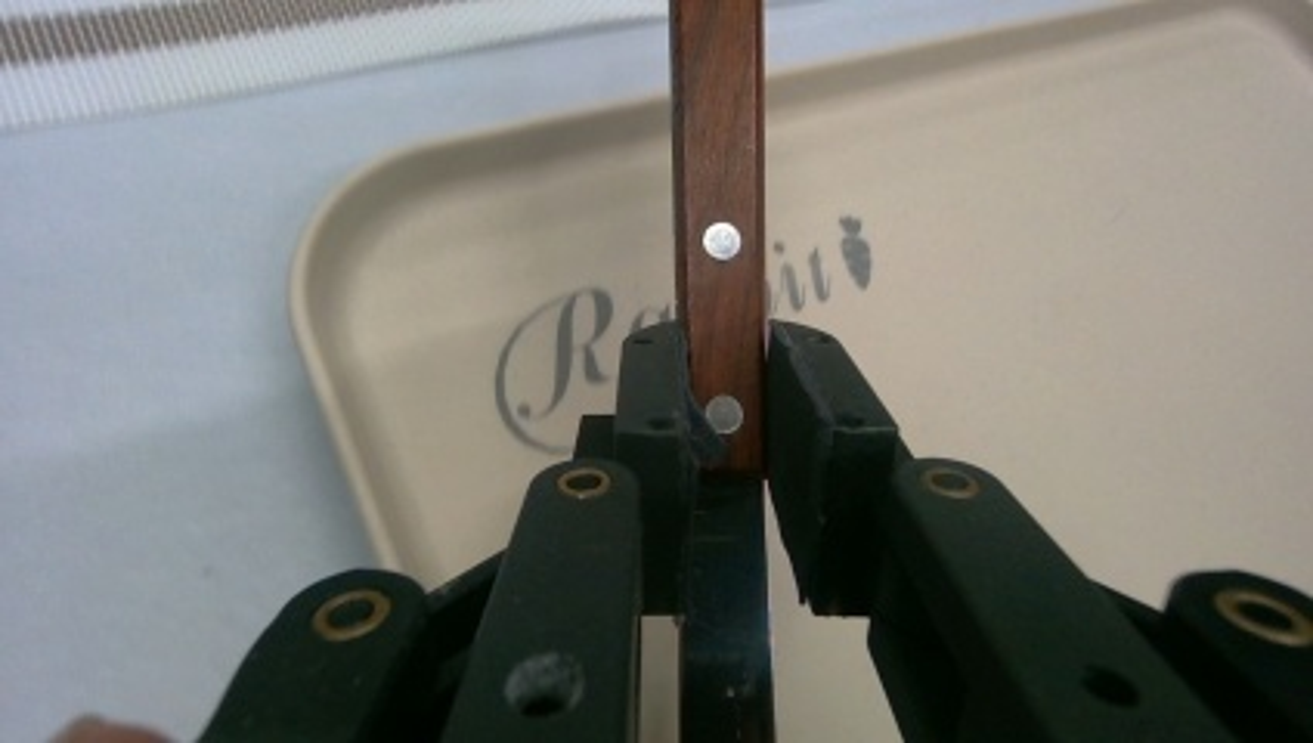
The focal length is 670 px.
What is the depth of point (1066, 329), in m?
0.180
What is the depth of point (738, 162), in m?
0.094
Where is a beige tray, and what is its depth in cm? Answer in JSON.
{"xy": [1063, 162], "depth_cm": 20.3}
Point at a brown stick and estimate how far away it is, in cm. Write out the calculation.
Position in the image: (704, 162)
Edges: (676, 236), (763, 236)
Apparent size = 763 − 676 = 87 px
Physical size ≈ 1.2 cm
Depth = focal length × physical size ÷ apparent size = 670 × 1.2 ÷ 87 = 9.2 cm
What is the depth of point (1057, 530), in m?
0.158
